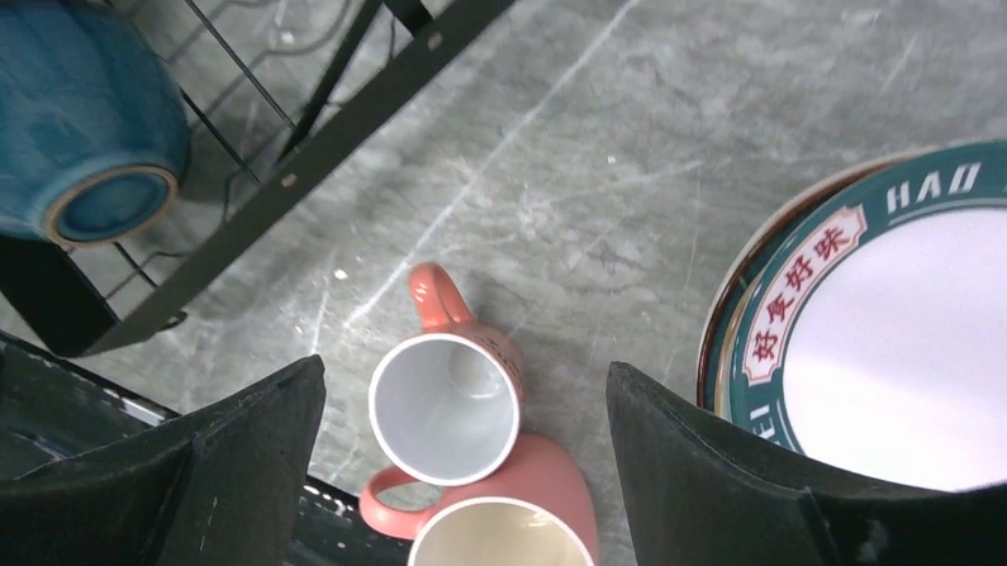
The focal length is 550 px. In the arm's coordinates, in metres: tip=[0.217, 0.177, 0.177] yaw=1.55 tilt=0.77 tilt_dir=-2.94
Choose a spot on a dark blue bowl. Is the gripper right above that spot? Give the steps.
Dark blue bowl: pixel (61, 119)
Spot straight below the gripper: (538, 297)
Error right in the picture ≈ -0.195 m
Error up in the picture ≈ 0.087 m
Picture right, in the arm's axes = (cos(yaw), sin(yaw)) = (cos(1.55), sin(1.55)) = (0.021, 1.000)
Picture up, in the arm's axes = (-sin(yaw), cos(yaw)) = (-1.000, 0.021)
Move = error right × picture right + error up × picture up = -0.195 × (0.021, 1.000) + 0.087 × (-1.000, 0.021) = (-0.091, -0.193) m
Goal = tip + move = (0.217, 0.177) + (-0.091, -0.193) = (0.126, -0.016) m
Distance to move = √((-0.091)² + (-0.193)²) = 0.213 m
Lined up (within 0.02 m)? 0.213 ≥ 0.02, so no
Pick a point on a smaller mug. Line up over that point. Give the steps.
Smaller mug: pixel (445, 385)
Spot straight below the gripper: (538, 297)
Error right in the picture ≈ -0.050 m
Error up in the picture ≈ -0.049 m
Picture right, in the arm's axes = (cos(yaw), sin(yaw)) = (cos(1.55), sin(1.55)) = (0.021, 1.000)
Picture up, in the arm's axes = (-sin(yaw), cos(yaw)) = (-1.000, 0.021)
Move = error right × picture right + error up × picture up = -0.050 × (0.021, 1.000) + (-0.049) × (-1.000, 0.021) = (0.048, -0.051) m
Goal = tip + move = (0.217, 0.177) + (0.048, -0.051) = (0.265, 0.126) m
Distance to move = √(0.048² + (-0.051)²) = 0.070 m
Lined up before moving (within 0.02 m)? 0.070 ≥ 0.02, so no
